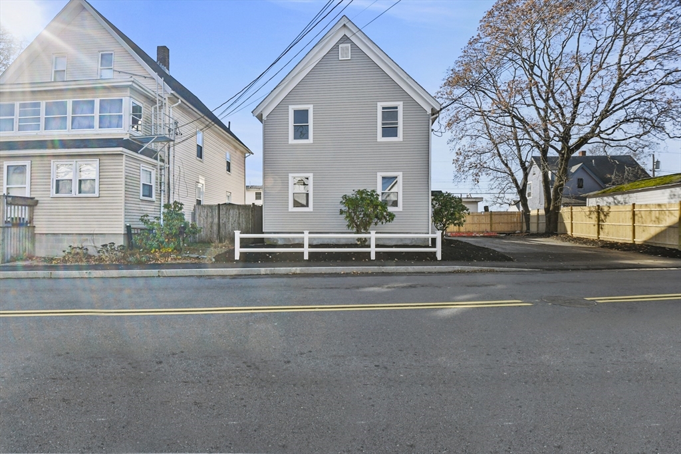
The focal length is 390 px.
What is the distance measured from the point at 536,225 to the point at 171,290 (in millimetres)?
33273

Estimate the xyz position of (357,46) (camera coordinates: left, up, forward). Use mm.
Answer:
(-770, 8182, 17750)

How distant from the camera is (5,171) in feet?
56.8

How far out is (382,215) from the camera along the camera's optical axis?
15938 mm

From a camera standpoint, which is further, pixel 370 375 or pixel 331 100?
pixel 331 100

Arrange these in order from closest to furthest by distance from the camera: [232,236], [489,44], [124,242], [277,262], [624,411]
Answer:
1. [624,411]
2. [277,262]
3. [124,242]
4. [232,236]
5. [489,44]

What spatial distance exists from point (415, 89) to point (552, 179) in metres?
34.1

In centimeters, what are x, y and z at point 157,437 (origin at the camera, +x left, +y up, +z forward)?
(138, -159, 295)

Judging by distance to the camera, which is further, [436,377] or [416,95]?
[416,95]

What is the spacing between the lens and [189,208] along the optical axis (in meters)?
22.7

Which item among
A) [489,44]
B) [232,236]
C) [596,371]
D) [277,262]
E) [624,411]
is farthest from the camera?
[489,44]

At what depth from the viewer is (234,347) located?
479 cm

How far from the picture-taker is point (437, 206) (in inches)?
707

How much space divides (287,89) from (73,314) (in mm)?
13839

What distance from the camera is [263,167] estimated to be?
17.8 metres

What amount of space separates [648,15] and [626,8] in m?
1.14

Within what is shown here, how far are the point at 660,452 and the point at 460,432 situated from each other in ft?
4.44

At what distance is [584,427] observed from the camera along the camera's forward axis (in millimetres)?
3080

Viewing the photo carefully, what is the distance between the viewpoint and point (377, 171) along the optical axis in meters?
17.5

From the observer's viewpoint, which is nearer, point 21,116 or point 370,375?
point 370,375

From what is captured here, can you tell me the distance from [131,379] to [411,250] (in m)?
10.7

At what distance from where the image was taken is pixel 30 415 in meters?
3.30

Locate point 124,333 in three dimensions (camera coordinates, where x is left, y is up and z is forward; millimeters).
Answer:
(2971, -1465, 5383)
